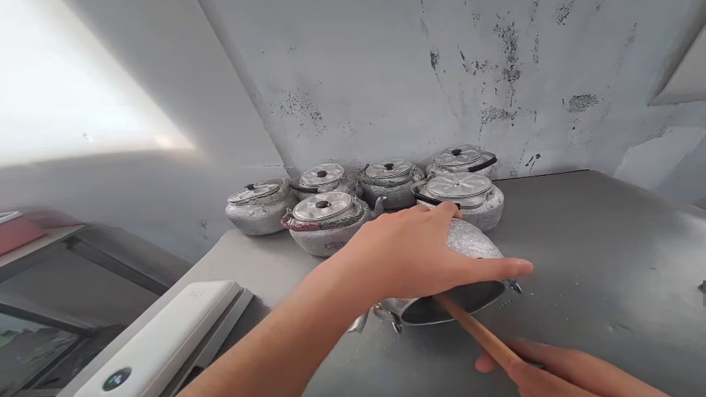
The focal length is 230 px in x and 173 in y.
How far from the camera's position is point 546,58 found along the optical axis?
38.6cm

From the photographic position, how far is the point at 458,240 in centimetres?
19.3

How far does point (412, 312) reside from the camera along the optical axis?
263mm

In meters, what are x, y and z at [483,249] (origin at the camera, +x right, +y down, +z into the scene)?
(0.117, 0.061, 0.189)

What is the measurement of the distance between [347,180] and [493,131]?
368mm

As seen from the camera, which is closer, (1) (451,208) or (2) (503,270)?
(2) (503,270)

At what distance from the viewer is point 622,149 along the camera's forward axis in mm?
480

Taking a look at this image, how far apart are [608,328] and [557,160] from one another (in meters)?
0.53

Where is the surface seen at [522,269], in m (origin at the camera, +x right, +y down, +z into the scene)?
(0.127, 0.072, 0.153)

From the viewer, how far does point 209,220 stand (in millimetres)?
828

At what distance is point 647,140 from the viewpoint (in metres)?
0.46

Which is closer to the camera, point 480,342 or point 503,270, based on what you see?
point 503,270

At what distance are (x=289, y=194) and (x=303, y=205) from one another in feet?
0.40

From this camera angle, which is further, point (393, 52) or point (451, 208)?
point (393, 52)

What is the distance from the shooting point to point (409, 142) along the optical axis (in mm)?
541

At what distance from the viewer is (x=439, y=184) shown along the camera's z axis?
0.37 m

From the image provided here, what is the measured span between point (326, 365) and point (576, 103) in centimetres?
73.2

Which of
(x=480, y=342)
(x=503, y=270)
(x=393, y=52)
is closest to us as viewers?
(x=503, y=270)

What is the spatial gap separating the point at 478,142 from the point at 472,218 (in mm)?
313

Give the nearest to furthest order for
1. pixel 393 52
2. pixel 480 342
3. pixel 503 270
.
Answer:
pixel 503 270 < pixel 480 342 < pixel 393 52

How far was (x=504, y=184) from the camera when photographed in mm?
492

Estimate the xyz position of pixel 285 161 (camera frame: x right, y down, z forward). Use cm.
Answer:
(-16.2, -12.1, 61.9)

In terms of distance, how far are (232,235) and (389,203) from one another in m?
0.35
